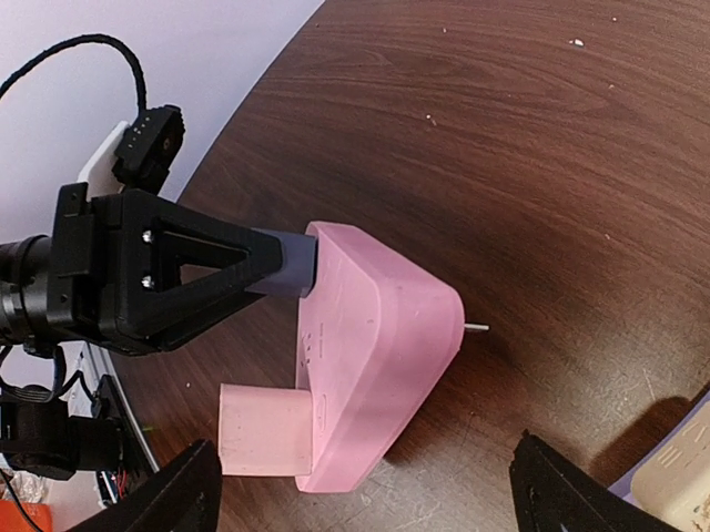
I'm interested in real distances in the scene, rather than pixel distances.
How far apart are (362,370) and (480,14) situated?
0.34 meters

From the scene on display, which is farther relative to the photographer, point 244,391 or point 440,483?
point 440,483

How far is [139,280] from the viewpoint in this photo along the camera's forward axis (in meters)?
0.14

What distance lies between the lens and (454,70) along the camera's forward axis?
0.28m

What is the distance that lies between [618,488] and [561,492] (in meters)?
0.12

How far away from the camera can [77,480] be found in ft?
1.28

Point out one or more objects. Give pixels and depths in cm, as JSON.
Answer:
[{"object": "pink block plug", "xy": [264, 432], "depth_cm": 14.7}, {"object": "socket", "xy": [383, 355], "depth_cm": 11.3}]

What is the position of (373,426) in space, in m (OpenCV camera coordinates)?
(0.005, 0.063, 0.136)

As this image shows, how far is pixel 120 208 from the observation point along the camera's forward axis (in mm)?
141

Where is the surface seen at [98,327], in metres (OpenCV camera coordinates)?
(-0.110, 0.027, 0.130)

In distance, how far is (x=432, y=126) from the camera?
27.3cm

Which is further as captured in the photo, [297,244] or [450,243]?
[450,243]

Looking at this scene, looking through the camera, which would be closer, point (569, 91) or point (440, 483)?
point (440, 483)

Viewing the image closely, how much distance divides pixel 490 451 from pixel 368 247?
0.433ft

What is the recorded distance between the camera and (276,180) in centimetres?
34.4

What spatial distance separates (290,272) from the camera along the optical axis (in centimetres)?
17.5

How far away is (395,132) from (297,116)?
0.13 meters

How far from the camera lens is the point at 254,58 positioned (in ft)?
1.45
